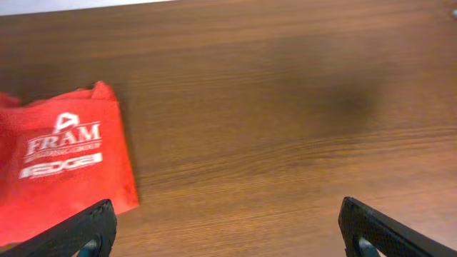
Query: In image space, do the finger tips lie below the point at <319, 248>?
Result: no
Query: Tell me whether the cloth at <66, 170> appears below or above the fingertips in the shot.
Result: above
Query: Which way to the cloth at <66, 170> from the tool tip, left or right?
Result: left
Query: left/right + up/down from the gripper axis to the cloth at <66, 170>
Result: 22.9 centimeters left, 12.2 centimeters down
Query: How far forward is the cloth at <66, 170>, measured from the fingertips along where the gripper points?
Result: 19.3 centimeters
